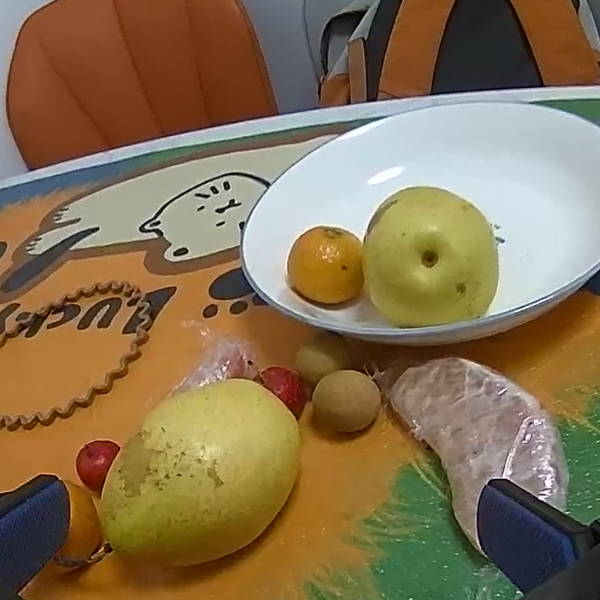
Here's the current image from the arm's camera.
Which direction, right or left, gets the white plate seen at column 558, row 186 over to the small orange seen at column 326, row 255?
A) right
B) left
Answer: B
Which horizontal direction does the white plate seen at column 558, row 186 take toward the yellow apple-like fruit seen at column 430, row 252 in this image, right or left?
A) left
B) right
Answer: A
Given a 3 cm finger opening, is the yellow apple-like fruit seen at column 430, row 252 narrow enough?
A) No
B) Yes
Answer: A
